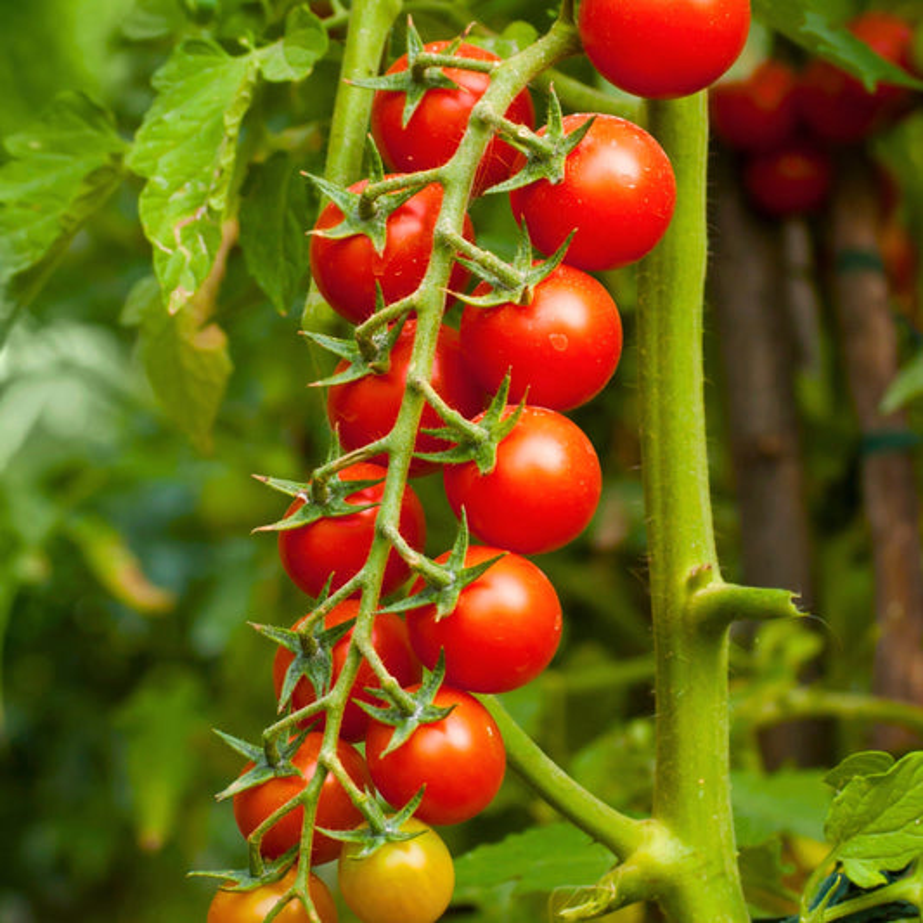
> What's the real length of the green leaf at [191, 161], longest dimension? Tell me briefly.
Roughly 5.7 centimetres.
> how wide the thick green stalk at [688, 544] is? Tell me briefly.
About 1.1 centimetres.
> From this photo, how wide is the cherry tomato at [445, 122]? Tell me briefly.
Probably around 3.0 centimetres.
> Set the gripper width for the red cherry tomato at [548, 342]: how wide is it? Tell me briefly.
About 2.8 centimetres.
